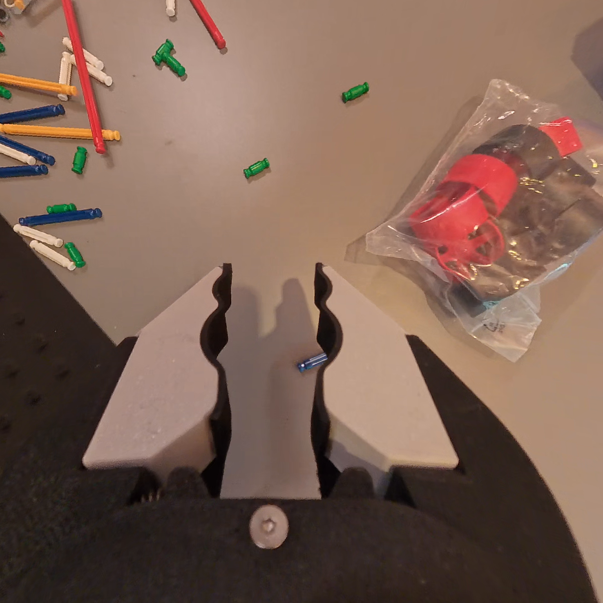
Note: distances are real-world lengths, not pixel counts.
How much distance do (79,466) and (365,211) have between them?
204 mm

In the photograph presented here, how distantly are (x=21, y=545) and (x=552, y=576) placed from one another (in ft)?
0.26

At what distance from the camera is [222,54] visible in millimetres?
227

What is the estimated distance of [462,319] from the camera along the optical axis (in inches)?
7.71

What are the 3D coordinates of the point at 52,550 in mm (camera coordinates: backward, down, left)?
(-47, 38, 38)

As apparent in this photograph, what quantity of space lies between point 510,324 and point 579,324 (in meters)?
0.06

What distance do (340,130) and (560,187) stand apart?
12.9cm

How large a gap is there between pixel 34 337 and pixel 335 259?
0.633 ft

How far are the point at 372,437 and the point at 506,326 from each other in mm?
158

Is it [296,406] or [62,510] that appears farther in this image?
[296,406]

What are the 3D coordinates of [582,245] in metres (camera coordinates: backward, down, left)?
(-0.178, -0.028, -0.139)

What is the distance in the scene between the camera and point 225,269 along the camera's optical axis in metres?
0.13

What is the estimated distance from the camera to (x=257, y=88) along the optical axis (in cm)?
22.6

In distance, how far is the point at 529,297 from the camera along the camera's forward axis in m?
0.18

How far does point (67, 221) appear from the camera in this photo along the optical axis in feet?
0.70

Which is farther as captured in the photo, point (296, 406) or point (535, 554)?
point (296, 406)

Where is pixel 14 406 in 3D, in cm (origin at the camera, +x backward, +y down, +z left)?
(-18.1, 6.2, 17.1)

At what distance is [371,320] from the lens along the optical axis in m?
0.10

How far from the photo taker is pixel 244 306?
213mm

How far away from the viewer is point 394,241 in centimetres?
19.2
